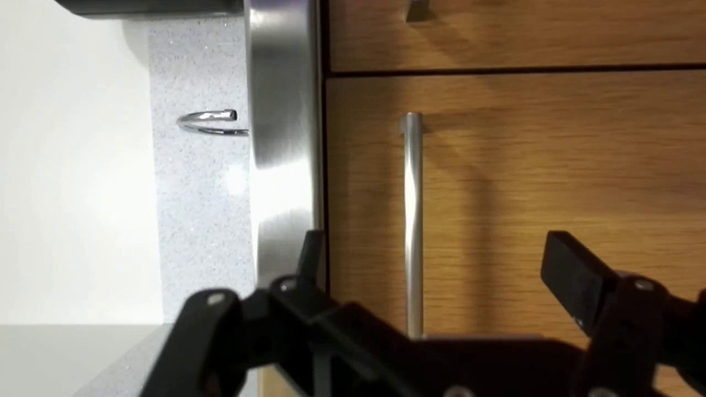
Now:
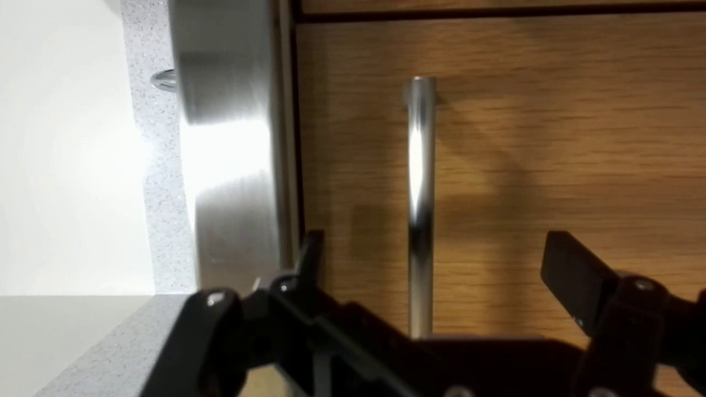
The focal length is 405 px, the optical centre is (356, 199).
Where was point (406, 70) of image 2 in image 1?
[402, 109]
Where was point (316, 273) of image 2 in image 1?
on the gripper
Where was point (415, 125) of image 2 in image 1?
[408, 148]
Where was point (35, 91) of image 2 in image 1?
[65, 132]
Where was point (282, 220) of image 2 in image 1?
[316, 207]
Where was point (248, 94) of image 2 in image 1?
[297, 123]
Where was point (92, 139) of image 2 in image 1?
[114, 175]
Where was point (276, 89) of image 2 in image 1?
[314, 119]
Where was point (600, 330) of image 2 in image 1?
on the gripper
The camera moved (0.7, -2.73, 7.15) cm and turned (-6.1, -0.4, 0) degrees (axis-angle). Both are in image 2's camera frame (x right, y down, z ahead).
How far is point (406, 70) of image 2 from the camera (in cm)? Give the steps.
In image 1: (402, 109)
Lens distortion: small
Without the rotation = (402, 109) rotated by (6.1, 0.4, 0) degrees = (406, 62)
Shift in y = 62 − 70 = -8 px, too small to triangulate
Estimated depth ≈ 16.3 cm
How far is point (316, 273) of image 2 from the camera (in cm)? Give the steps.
In image 1: it moves with the camera, so can't triangulate
Estimated depth ≈ 12.7 cm
